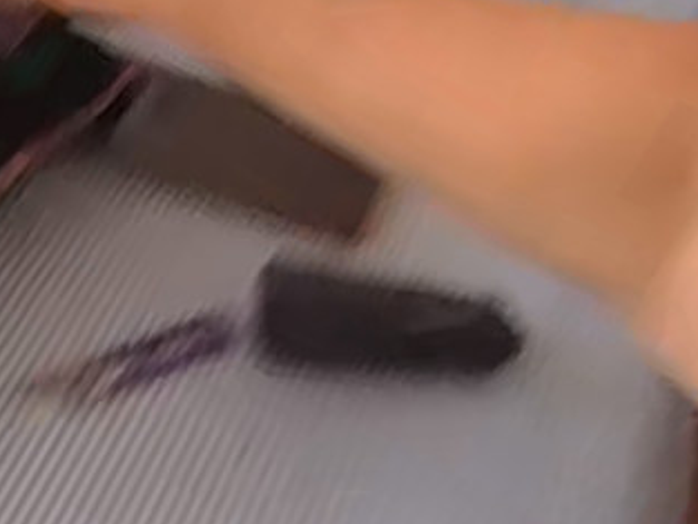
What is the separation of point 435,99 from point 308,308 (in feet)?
0.548

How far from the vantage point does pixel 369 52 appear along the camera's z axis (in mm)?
431

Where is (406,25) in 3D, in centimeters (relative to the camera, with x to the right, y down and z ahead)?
(1.8, -7.7, 42.8)

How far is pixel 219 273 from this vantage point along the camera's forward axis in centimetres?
59.2

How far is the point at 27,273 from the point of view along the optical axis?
567mm

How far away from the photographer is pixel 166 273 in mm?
587

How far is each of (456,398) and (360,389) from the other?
0.040 m

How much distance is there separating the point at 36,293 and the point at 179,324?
0.065 metres

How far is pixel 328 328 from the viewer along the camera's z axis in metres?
0.564

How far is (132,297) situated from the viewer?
1.905 feet

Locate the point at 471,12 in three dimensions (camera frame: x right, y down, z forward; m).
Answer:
(0.038, -0.081, 0.426)

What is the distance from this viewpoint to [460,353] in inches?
22.40

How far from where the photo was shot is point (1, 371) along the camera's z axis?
1.802ft

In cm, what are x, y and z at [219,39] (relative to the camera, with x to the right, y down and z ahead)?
(-4.5, -7.7, 44.6)

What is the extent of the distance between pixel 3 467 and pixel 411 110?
0.762 feet

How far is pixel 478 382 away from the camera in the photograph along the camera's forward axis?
1.865ft

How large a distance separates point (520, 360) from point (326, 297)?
0.084m
